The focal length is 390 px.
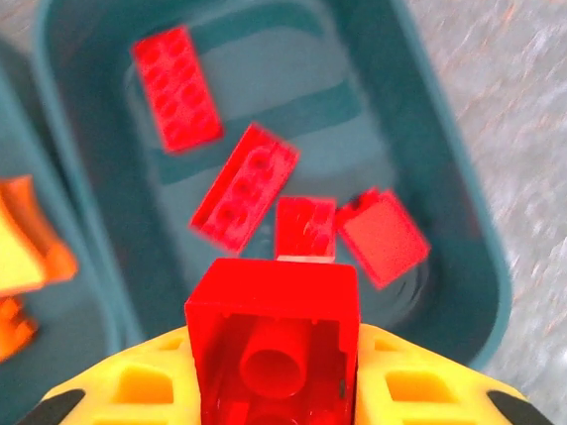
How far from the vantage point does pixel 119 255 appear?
175mm

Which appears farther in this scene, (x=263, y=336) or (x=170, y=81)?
(x=170, y=81)

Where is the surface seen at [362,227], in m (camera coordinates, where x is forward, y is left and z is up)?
(0.199, -0.040, -0.008)

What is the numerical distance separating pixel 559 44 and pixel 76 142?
27.9cm

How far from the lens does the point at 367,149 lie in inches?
9.02

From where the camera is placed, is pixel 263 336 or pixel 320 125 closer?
pixel 263 336

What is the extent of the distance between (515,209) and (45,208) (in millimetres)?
283

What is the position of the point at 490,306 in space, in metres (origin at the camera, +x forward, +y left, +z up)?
(0.170, -0.091, -0.041)

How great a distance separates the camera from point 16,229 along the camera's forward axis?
0.665 feet

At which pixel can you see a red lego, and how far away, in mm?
[272, 318], 73 mm

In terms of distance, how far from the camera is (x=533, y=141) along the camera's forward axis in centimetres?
23.2

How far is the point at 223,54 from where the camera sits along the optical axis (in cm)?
23.2

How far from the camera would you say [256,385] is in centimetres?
7.5

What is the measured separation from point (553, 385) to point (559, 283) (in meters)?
0.060

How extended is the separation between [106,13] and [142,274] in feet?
0.444

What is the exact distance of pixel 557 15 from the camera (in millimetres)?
233

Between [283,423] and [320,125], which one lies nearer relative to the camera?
[283,423]

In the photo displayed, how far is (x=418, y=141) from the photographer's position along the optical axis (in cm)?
19.1
